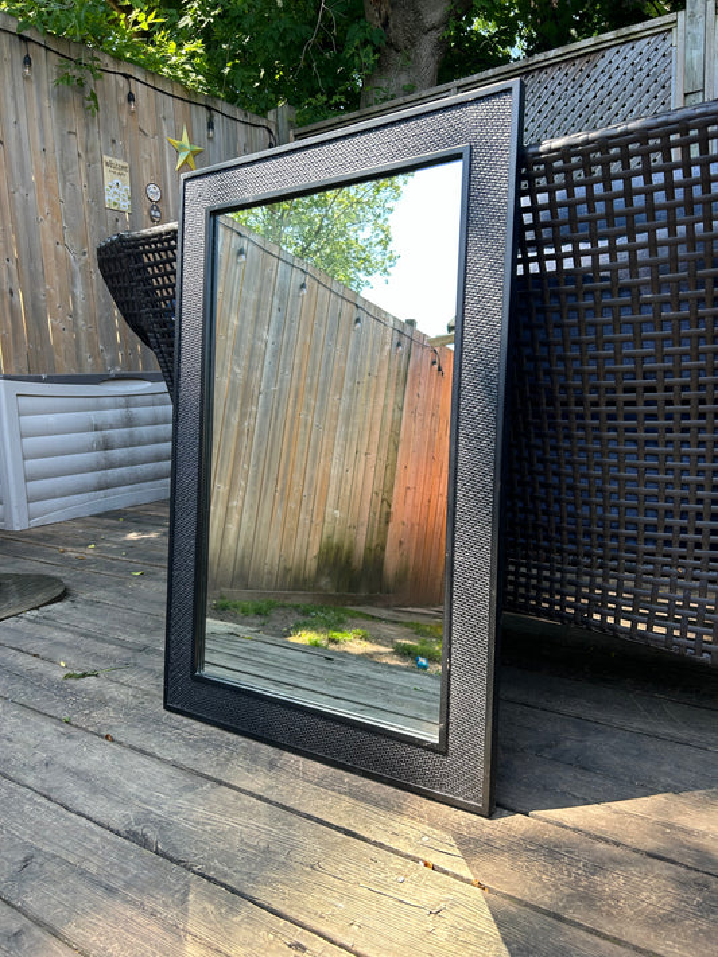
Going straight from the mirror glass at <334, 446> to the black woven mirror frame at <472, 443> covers 0.30 meters.
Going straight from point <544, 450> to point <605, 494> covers 0.12 meters.
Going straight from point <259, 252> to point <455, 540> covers 0.63 meters.
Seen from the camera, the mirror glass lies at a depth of 1.83 meters.
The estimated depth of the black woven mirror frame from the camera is 1.61 meters.
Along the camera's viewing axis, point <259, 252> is 1.86 meters out.
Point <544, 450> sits 1.73 meters from the camera.
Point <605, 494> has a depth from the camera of 1.68 meters.
